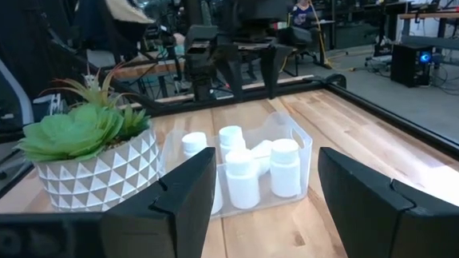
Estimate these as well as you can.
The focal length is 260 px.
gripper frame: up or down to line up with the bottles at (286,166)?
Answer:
down
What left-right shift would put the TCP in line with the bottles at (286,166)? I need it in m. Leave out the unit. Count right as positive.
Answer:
0.034
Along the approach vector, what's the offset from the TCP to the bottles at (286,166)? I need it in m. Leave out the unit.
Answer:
0.179
